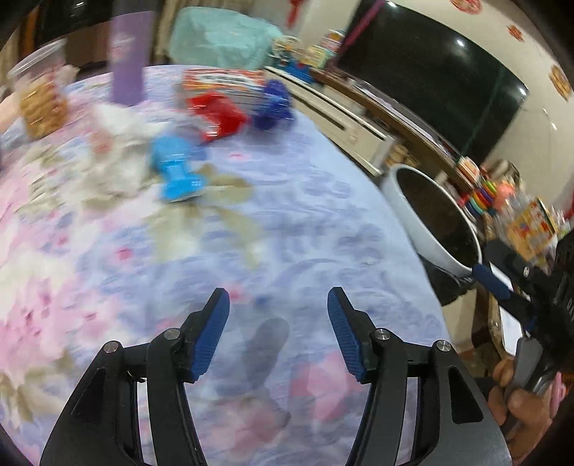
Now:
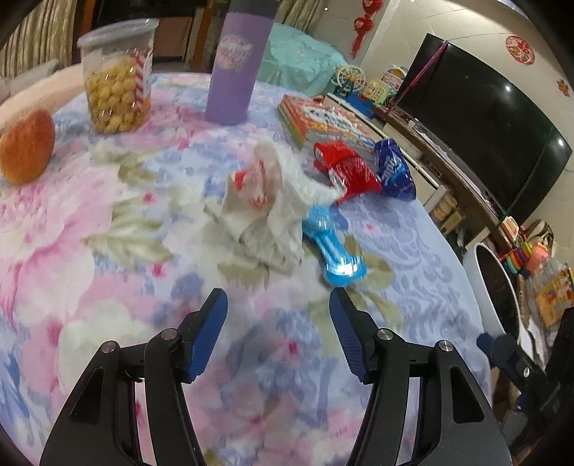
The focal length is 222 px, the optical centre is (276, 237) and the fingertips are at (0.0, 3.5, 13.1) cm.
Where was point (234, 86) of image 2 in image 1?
[127, 75]
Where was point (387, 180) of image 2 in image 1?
[263, 113]
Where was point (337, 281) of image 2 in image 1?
[167, 195]
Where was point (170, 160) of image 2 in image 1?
[76, 144]
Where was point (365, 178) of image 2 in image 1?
[231, 115]
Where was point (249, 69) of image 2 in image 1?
[137, 57]
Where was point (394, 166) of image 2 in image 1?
[269, 99]
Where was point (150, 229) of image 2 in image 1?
[51, 191]
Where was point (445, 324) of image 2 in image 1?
[342, 242]
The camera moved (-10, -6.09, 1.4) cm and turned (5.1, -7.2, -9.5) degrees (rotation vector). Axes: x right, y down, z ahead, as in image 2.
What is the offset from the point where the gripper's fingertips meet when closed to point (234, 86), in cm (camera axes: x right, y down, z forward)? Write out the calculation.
Match in image 1: (127, 75)
Lens distortion: too large to triangulate
Depth ~ 23.3 cm
Right of the camera ~ -5.4 cm
Down from the camera ~ -19.3 cm
Offset = (right, down, depth) - fingertips = (-5.4, -19.3, 23.3) - (0.0, 3.5, 13.1) = (-5.4, -22.8, 10.2) cm
If I closed now, would that point be between the fingertips? no
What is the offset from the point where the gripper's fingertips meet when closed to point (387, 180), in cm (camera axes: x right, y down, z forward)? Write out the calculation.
Match in image 1: (263, 113)
Lens distortion: too large to triangulate
Depth ~ 24.1 cm
Right of the camera ~ 13.6 cm
Down from the camera ~ -7.0 cm
Offset = (right, down, depth) - fingertips = (13.6, -7.0, 24.1) - (0.0, 3.5, 13.1) = (13.6, -10.5, 11.0) cm
If I closed now, would that point be between the fingertips? no
